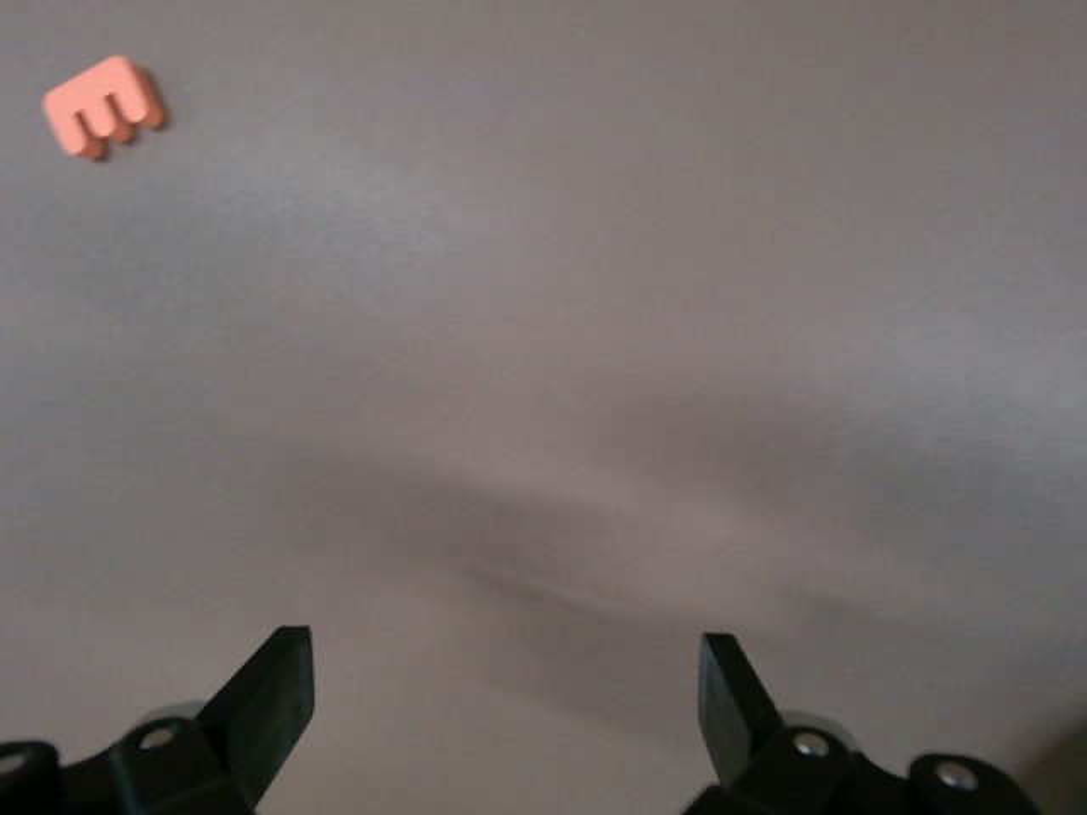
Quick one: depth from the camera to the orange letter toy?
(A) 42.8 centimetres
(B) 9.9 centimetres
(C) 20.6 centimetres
C
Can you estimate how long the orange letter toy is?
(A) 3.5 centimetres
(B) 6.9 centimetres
A
